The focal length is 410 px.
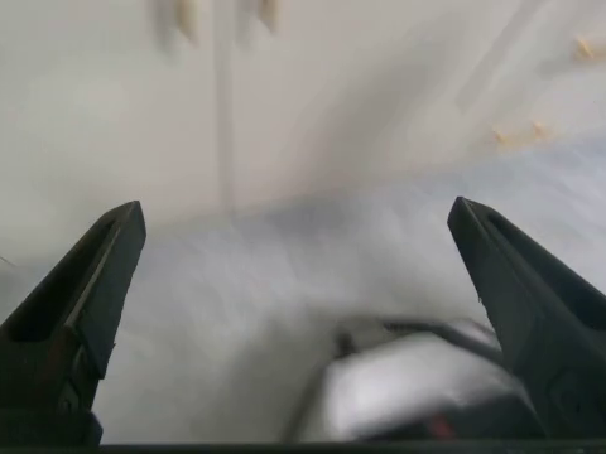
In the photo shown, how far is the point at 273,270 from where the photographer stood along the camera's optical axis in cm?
88.5

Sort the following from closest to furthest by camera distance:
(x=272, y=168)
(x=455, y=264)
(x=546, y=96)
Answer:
(x=272, y=168), (x=546, y=96), (x=455, y=264)

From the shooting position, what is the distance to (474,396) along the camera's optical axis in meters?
0.598

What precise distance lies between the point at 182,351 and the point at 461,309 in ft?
1.949

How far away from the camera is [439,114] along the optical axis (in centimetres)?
72.6

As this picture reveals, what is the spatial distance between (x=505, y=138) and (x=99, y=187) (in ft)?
2.625

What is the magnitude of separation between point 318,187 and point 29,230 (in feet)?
1.684

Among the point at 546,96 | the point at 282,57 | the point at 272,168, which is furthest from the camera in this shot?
the point at 546,96

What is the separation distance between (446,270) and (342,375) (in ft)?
1.548

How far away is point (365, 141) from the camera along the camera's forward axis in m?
0.723

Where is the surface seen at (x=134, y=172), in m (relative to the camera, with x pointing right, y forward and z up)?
(-0.246, 0.577, 0.080)

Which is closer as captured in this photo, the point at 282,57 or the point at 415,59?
the point at 282,57

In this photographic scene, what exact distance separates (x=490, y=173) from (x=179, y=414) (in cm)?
92.0

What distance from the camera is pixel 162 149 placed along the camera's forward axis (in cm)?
55.3

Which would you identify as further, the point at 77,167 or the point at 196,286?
the point at 196,286

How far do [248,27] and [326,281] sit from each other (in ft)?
1.900

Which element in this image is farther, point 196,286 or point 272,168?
point 196,286

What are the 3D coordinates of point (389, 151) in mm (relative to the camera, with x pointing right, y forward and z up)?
(156, 786, 139)

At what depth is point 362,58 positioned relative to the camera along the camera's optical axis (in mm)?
536

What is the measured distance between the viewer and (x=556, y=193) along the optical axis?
1088mm

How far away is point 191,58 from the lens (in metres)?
0.438

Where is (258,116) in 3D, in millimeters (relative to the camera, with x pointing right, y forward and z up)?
(-64, 564, 151)

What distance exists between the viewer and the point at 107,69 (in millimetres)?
411
